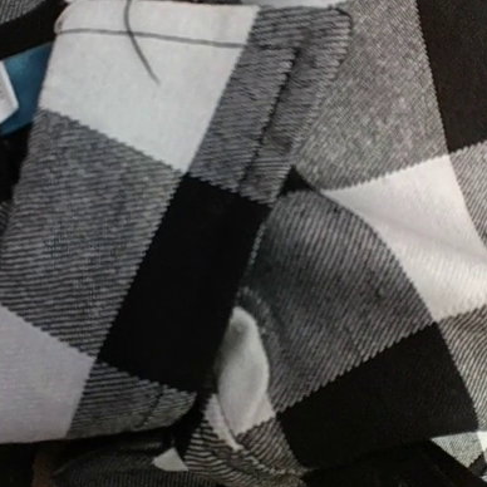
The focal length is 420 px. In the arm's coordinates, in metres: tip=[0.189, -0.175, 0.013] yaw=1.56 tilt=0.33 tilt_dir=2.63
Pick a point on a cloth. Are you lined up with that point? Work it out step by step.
Cloth: pixel (284, 252)
Going straight down, the gripper lands at: (206, 450)
Error right in the picture ≈ 0.011 m
Error up in the picture ≈ 0.052 m
Picture right, in the arm's axes = (cos(yaw), sin(yaw)) = (cos(1.56), sin(1.56)) = (0.011, 1.000)
Picture up, in the arm's axes = (-sin(yaw), cos(yaw)) = (-1.000, 0.011)
Move = error right × picture right + error up × picture up = 0.011 × (0.011, 1.000) + 0.052 × (-1.000, 0.011) = (-0.052, 0.012) m
Goal = tip + move = (0.189, -0.175) + (-0.052, 0.012) = (0.137, -0.163) m
Distance to move = √((-0.052)² + 0.012²) = 0.053 m
Lined up (within 0.02 m)? 0.053 ≥ 0.02, so no
